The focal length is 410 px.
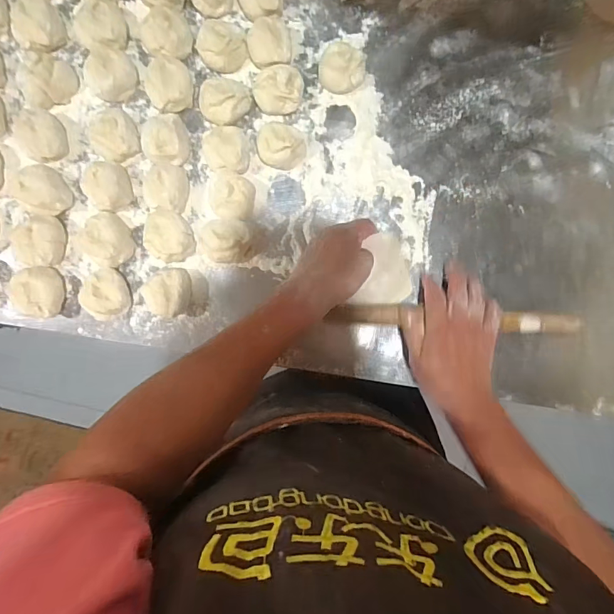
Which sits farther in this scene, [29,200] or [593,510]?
[593,510]

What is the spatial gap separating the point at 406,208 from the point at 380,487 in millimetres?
314

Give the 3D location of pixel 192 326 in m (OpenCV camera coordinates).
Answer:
(-0.129, 0.020, 0.472)

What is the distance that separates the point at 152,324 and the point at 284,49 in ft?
1.107

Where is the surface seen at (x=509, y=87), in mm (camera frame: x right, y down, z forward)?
(246, -267, 465)

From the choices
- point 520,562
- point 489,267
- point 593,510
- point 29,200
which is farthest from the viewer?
point 593,510

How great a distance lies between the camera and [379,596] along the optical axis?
18.8cm

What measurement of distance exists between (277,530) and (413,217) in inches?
14.56

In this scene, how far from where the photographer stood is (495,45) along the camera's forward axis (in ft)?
1.507

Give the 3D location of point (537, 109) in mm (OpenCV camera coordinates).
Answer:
(281, -241, 468)

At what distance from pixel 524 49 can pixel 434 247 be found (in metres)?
0.263

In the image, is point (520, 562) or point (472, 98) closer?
point (520, 562)

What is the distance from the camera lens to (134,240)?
0.463 m

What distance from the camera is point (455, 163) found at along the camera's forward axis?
474 millimetres

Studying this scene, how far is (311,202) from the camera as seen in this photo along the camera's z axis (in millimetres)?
472

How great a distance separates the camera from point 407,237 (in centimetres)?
47.6

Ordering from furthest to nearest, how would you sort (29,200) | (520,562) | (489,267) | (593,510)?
(593,510), (489,267), (29,200), (520,562)

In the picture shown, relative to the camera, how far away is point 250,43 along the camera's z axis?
0.429 meters

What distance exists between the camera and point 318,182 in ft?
1.544

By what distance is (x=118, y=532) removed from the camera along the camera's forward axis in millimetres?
220

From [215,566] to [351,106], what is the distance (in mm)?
450

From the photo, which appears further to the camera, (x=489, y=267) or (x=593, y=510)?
(x=593, y=510)

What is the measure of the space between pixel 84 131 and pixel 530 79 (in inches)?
20.60
